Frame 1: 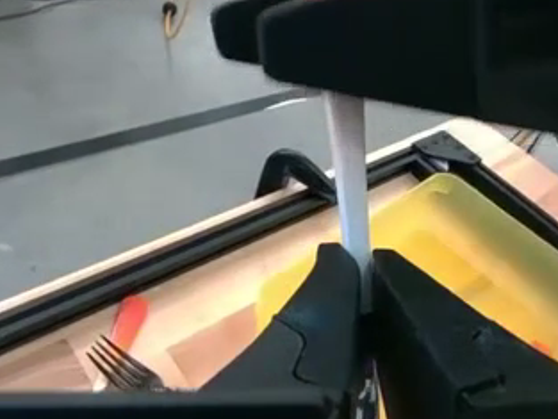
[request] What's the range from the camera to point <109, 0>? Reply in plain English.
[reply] The photo places point <109, 0> at a depth of 8.4ft.
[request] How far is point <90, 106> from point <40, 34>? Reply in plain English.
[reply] Measured point to point, point <90, 106> and point <40, 34> are 1.7ft apart.
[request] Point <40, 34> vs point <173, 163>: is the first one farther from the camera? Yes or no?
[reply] Yes.
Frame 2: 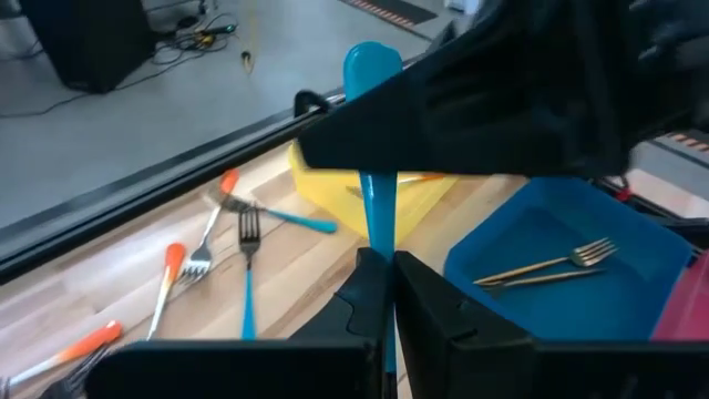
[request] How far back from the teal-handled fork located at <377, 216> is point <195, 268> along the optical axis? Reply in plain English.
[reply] Behind the teal-handled fork located at <377, 216>, at a greater camera distance, sits point <195, 268>, by 1.0ft.
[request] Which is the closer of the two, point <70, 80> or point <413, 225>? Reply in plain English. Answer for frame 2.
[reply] Comparing point <70, 80> and point <413, 225>, the smaller distance from the camera belongs to point <413, 225>.
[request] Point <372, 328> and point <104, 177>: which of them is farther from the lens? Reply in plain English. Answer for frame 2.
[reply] Out of point <372, 328> and point <104, 177>, the one further from the camera is point <104, 177>.
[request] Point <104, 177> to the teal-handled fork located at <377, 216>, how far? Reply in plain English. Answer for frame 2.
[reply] The teal-handled fork located at <377, 216> lies at a distance from point <104, 177> of about 6.4ft.
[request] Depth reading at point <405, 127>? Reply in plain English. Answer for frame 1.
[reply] The photo places point <405, 127> at a depth of 7.4ft.
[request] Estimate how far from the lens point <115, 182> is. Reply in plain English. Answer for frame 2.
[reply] In camera coordinates, point <115, 182> has a depth of 5.4ft.
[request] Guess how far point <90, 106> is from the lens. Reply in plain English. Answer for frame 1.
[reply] The estimated depth of point <90, 106> from the camera is 6.5ft.
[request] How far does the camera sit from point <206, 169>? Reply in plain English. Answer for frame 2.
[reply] Point <206, 169> is at a depth of 1.6ft.
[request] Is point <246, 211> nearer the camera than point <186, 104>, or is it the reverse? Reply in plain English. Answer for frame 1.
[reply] Of point <246, 211> and point <186, 104>, the shallower in depth is point <246, 211>.
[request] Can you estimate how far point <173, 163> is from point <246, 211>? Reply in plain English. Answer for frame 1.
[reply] From point <246, 211> to point <173, 163> it is 4.5ft.
